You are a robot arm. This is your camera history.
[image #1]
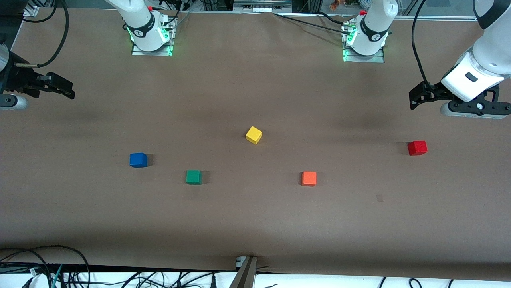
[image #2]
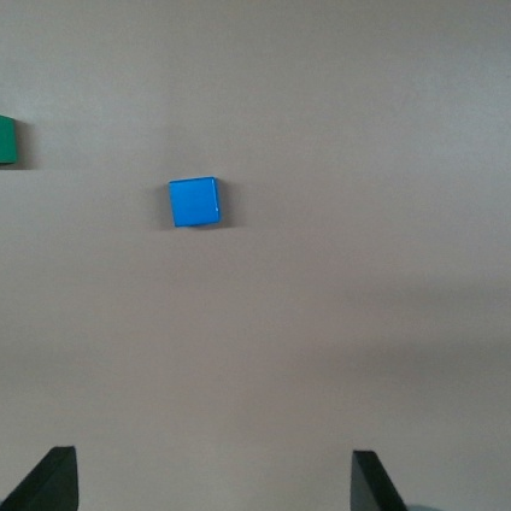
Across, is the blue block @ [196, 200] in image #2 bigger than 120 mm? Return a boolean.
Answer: False
